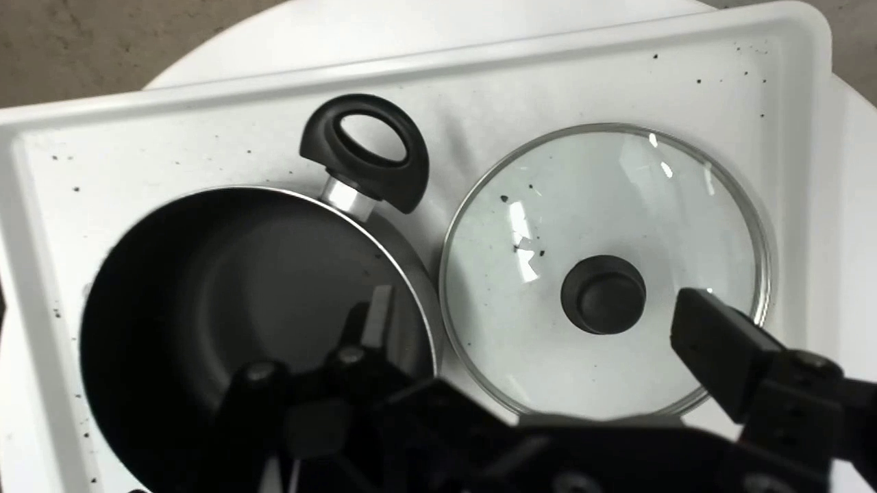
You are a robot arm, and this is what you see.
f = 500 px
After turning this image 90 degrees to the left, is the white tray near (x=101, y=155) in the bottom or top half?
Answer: bottom
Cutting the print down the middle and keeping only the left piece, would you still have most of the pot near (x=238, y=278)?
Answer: yes
